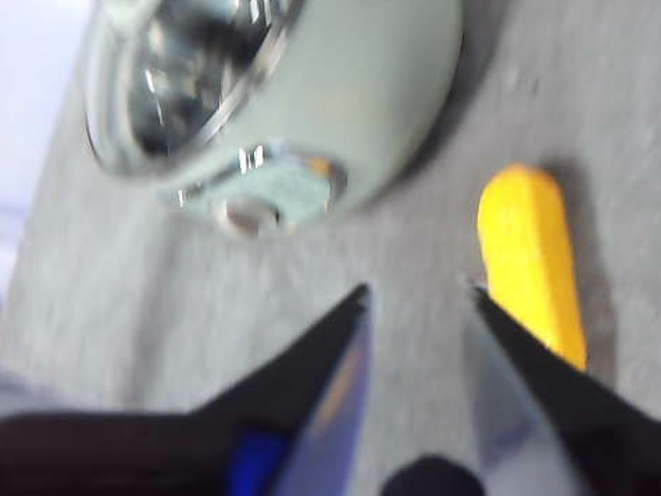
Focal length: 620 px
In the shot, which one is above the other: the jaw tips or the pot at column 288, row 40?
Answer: The pot at column 288, row 40
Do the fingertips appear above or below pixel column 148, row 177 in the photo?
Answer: Below
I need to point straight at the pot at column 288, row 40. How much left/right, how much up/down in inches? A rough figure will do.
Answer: 3 inches to the left, then 1 inch up
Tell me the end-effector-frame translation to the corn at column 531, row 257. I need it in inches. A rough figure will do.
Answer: 2 inches to the right, then 3 inches down, then 6 inches forward
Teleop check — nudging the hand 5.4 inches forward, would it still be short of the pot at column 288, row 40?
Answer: Yep
